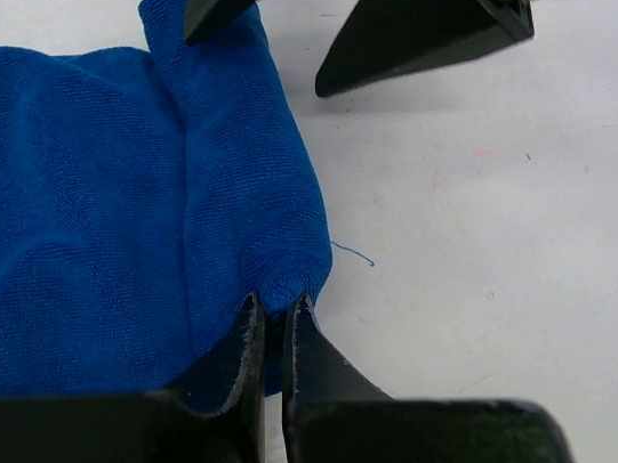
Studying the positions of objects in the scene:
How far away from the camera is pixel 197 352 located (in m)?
0.143

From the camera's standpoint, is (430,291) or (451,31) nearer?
(451,31)

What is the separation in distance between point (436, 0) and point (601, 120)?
203 millimetres

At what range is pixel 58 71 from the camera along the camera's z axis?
16.3 cm

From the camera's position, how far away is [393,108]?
0.240 m

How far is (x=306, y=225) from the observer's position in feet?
0.481

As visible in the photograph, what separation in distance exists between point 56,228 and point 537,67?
0.302 meters

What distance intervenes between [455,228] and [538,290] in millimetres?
52

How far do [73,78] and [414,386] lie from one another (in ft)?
0.585

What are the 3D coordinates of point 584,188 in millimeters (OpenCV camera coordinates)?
(164, -25, 263)

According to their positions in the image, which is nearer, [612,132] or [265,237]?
[265,237]

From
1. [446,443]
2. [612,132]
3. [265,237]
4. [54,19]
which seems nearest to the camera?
[446,443]

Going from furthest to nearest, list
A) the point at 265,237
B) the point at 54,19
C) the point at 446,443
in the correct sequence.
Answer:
the point at 54,19 → the point at 265,237 → the point at 446,443

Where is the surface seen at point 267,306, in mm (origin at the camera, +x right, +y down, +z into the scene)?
(-12, 22, 133)

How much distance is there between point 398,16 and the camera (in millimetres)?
169

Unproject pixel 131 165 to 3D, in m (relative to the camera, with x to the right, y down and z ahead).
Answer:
(-0.065, -0.024, 0.164)

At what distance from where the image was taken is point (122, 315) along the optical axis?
14.1 cm

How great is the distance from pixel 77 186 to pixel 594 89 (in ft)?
1.081

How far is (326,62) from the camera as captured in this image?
0.638 feet

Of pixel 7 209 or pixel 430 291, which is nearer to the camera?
pixel 7 209

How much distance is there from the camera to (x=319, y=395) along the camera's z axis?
0.240ft

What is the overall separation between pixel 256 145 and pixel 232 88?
0.025 meters

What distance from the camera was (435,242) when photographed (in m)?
0.214
